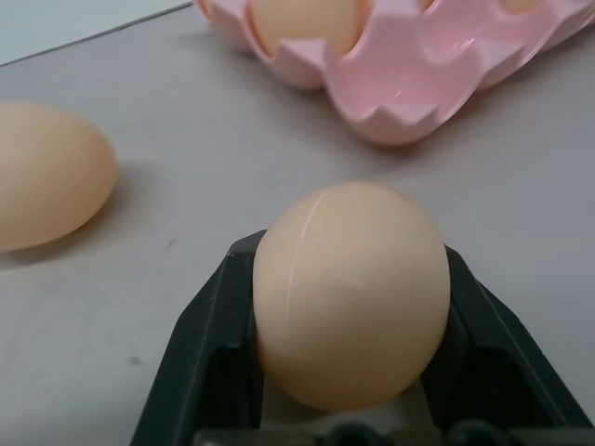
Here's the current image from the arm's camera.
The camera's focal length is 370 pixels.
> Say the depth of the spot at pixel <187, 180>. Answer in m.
0.124m
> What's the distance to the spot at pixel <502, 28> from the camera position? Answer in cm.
14.9cm
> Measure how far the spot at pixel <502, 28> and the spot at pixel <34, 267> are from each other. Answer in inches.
7.5in
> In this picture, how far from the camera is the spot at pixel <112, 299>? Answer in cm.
9.8cm
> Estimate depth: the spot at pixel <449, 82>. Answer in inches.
5.0in
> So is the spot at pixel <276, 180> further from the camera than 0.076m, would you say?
yes
